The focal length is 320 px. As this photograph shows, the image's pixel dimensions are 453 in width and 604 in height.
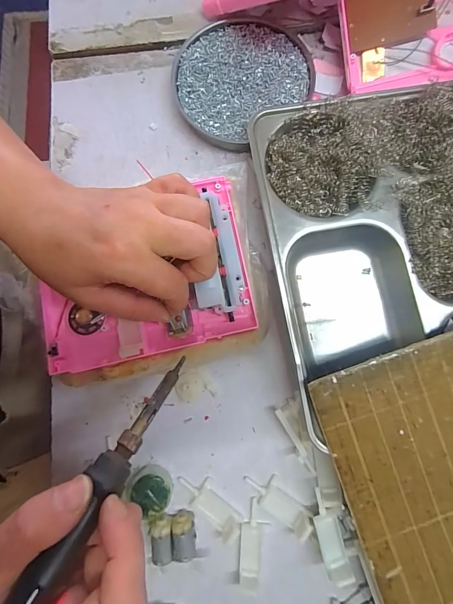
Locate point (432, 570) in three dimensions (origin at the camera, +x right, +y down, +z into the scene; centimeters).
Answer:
(14.6, 18.5, 25.0)

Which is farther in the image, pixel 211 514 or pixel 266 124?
pixel 211 514

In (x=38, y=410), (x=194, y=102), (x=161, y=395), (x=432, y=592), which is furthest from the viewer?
(x=38, y=410)

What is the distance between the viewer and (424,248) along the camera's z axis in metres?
0.253

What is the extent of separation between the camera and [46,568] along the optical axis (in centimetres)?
16.5

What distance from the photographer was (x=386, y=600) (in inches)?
9.92

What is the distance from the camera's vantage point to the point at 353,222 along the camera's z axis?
0.846 feet

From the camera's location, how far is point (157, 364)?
26.1cm

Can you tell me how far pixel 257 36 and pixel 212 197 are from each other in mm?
189

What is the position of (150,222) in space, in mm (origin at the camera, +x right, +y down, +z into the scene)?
(-46, -50, 192)

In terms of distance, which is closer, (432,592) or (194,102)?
(432,592)

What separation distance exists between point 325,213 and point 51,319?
0.793 feet

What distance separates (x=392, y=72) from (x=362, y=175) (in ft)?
0.414

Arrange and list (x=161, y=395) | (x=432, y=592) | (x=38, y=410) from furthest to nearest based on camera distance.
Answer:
(x=38, y=410) → (x=432, y=592) → (x=161, y=395)

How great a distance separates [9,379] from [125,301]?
230 millimetres

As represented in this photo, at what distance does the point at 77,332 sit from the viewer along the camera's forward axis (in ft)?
0.877

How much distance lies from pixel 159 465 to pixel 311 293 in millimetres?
195

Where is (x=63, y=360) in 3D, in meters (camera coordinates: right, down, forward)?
(-0.125, 0.042, 0.264)

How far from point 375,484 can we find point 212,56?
0.396 m

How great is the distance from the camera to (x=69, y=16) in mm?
311

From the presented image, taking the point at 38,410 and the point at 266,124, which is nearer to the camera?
the point at 266,124

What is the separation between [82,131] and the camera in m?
0.315

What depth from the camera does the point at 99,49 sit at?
12.34 inches
